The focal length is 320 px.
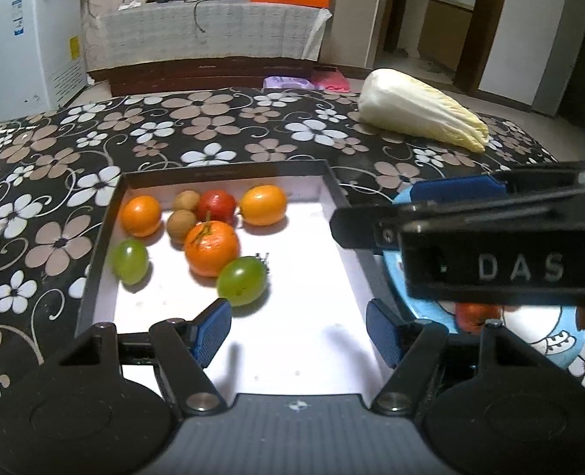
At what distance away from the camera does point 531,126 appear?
2097mm

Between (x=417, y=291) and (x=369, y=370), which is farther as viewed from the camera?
(x=369, y=370)

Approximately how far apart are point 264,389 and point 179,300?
83 mm

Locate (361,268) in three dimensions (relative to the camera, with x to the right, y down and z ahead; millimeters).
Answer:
(45, 21, 208)

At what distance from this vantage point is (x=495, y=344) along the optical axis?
7.5cm

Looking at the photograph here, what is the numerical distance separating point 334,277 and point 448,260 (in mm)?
158

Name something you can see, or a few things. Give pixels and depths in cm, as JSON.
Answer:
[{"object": "napa cabbage", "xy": [421, 110], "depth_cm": 37.7}, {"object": "red-orange fruit", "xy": [471, 318], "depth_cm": 18.7}, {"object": "black-walled tray", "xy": [101, 257], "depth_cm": 18.3}, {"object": "blue flowered plate", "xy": [560, 331], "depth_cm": 18.9}, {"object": "black flowered cloth", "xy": [214, 132], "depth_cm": 37.4}]

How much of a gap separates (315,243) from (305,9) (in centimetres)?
157.3

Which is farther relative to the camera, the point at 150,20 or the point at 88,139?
the point at 150,20

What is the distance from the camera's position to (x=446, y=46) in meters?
2.507

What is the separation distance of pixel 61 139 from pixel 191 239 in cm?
31.6

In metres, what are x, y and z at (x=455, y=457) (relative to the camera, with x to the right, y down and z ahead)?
(0.028, 0.038, 0.041)

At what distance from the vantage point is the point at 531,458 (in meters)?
0.034

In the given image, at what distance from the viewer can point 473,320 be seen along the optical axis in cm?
18.7

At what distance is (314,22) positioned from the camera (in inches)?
54.69

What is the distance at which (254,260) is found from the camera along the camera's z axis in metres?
0.202

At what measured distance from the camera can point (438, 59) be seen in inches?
106.26

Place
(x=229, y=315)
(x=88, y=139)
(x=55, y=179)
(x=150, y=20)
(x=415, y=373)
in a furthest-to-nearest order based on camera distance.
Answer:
(x=150, y=20)
(x=88, y=139)
(x=55, y=179)
(x=229, y=315)
(x=415, y=373)
